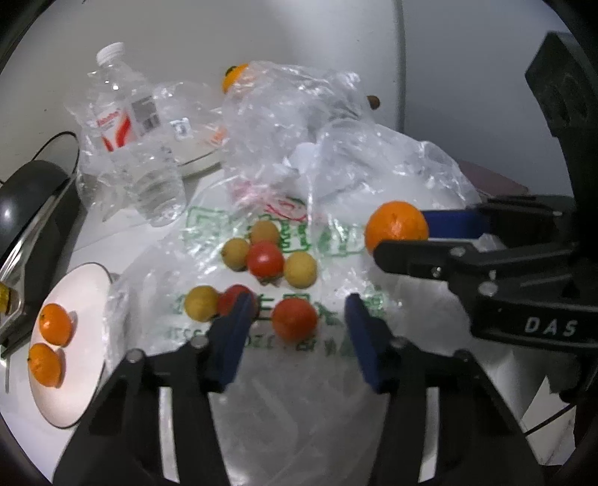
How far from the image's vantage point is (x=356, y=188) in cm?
20.1

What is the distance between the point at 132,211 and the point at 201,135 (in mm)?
154

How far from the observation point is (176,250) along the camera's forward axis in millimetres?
182

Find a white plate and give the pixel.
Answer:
(85, 358)

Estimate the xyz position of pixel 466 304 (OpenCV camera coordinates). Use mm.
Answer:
(58, 22, 60)

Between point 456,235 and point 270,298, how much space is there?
0.135 meters

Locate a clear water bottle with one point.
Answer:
[141,149]

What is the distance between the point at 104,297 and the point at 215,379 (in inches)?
7.00

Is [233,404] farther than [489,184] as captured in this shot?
No

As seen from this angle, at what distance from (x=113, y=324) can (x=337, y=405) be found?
0.143 metres

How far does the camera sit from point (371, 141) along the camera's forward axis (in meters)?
0.181

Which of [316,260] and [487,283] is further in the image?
[316,260]

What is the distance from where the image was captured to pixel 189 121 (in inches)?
10.79

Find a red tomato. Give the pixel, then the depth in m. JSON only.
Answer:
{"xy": [295, 318], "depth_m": 0.121}

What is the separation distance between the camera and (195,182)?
0.302 m

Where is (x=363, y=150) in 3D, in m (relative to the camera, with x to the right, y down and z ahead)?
(0.058, -0.081, 0.186)

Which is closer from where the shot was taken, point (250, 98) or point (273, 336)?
point (273, 336)

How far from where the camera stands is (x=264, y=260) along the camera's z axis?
0.159 m

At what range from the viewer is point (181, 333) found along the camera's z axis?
5.71 inches

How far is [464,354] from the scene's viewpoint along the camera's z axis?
0.062 meters
